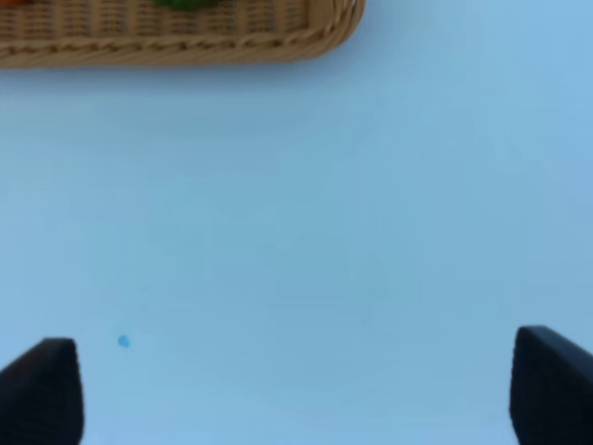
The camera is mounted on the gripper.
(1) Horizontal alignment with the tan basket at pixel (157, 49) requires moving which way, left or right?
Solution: left
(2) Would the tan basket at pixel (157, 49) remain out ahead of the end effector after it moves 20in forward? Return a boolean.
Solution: False
